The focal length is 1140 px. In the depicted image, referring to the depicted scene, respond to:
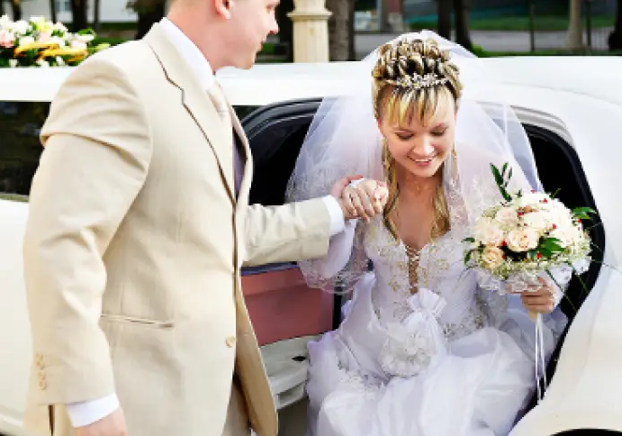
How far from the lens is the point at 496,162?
3.12 metres

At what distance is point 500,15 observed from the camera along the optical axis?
63.1 m

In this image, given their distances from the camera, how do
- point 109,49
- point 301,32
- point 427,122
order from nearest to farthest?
point 109,49 < point 427,122 < point 301,32

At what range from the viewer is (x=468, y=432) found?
2.87 meters

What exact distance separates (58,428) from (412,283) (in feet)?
3.97

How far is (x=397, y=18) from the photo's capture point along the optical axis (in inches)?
2534

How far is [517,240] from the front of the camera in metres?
2.73

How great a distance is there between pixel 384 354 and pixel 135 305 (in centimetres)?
96

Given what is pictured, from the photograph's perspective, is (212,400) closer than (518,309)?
Yes

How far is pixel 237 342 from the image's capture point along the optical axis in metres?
2.57

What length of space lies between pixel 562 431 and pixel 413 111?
3.17 feet

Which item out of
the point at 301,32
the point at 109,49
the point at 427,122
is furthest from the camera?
the point at 301,32

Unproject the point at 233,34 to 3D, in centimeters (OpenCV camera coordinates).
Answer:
(-17, -40, 247)

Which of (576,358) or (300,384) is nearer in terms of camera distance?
(576,358)

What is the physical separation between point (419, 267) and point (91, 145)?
127 cm

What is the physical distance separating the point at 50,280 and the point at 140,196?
273 millimetres

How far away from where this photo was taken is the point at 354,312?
3318 mm

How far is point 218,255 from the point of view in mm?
2436

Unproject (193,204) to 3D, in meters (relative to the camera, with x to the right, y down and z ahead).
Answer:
(-0.24, -0.03, 2.36)

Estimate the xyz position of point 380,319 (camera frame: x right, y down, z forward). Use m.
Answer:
(0.20, 0.29, 3.27)

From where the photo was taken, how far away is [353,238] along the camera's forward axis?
10.6 feet

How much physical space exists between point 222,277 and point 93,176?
0.40m

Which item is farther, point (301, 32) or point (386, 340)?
point (301, 32)
